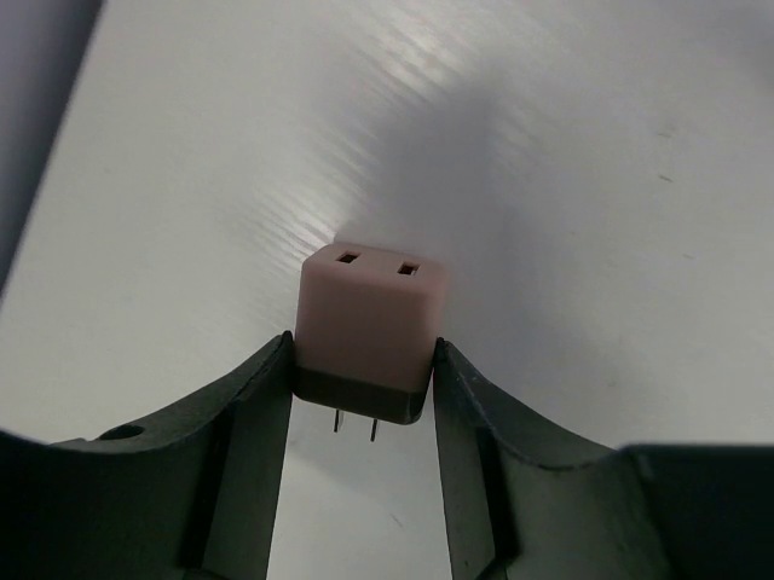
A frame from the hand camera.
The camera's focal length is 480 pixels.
Operator: For a 0.7 inches opening, is the plug narrow enough? Reply YES or NO.
Robot: NO
